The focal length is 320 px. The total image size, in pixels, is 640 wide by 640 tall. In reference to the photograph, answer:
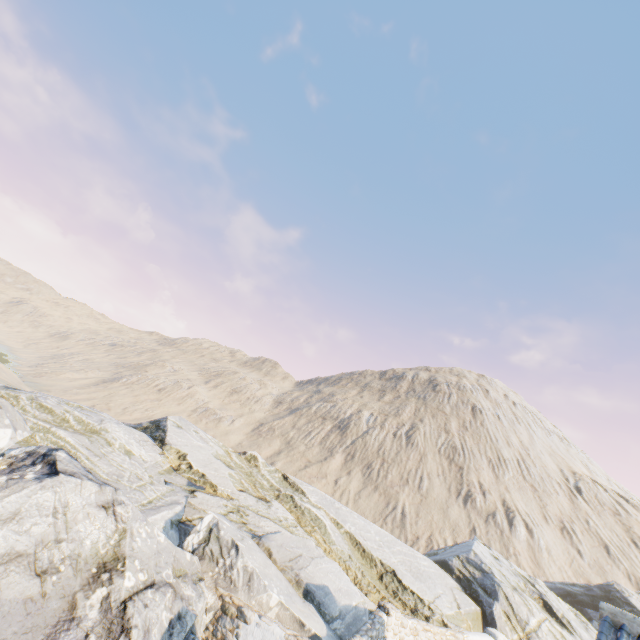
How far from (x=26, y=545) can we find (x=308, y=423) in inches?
2625

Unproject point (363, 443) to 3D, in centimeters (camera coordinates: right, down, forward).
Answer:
(839, 2383, 6175)

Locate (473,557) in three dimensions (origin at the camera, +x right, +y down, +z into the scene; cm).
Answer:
(1055, 1632, 2198)

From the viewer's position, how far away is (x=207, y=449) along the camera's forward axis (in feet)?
59.6

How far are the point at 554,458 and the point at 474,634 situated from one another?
70.8m

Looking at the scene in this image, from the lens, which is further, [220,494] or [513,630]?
[513,630]

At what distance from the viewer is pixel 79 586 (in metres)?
6.60

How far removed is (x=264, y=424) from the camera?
230 ft

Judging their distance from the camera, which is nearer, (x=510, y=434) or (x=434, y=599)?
(x=434, y=599)

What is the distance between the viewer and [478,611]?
59.4 feet

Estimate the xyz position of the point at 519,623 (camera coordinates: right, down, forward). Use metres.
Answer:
(10.97, 16.69, 17.59)

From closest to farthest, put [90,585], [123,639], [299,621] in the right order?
[123,639] → [90,585] → [299,621]

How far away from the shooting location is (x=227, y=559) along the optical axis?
9.42 metres

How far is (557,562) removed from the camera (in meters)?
41.7

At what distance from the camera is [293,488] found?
64.0ft

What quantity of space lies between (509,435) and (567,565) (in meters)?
29.5

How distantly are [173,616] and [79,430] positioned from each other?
10512 mm

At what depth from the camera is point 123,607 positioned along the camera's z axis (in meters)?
6.56

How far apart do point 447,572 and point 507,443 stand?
5443 centimetres

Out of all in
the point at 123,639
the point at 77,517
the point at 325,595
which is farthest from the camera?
the point at 325,595

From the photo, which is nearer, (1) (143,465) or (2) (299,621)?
(2) (299,621)

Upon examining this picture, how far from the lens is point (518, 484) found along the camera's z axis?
55375 mm

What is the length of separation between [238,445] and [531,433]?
65.7 metres
